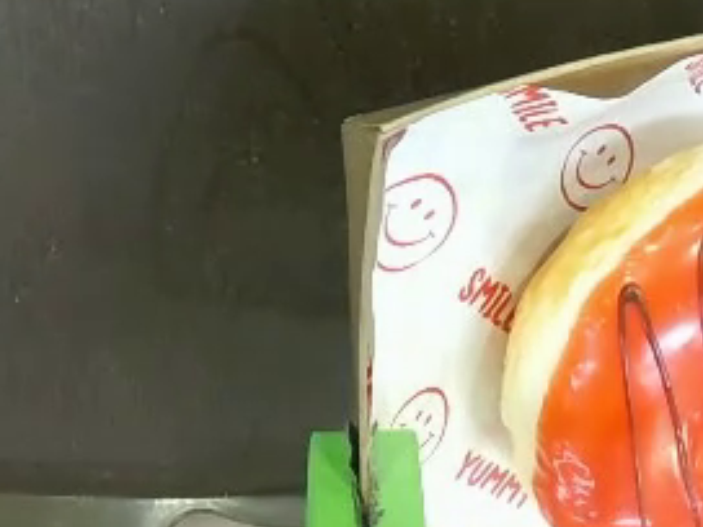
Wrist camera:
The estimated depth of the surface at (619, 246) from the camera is 14.5 cm.
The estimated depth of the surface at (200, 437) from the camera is 26.5 cm.
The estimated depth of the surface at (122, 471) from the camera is 27.0 cm.
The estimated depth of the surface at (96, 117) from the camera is 22.4 cm.
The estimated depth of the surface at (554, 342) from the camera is 14.6 cm.
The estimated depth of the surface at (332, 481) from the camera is 12.9 cm.
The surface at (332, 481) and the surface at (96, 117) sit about 13.1 cm from each other.
